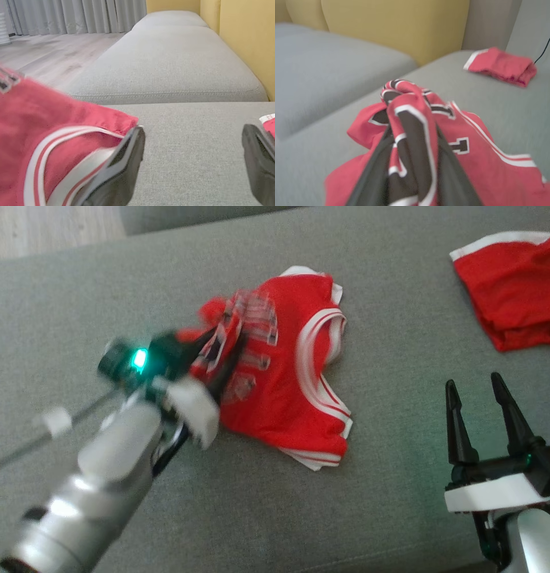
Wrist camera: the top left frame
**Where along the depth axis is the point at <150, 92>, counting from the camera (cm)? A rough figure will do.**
63 centimeters

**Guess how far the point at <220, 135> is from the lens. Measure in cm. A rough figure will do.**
32 centimeters

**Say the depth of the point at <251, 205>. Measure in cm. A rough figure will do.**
21 centimeters

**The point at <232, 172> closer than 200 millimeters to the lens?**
no

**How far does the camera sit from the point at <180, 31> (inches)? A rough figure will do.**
52 inches

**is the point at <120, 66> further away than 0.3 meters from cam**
yes

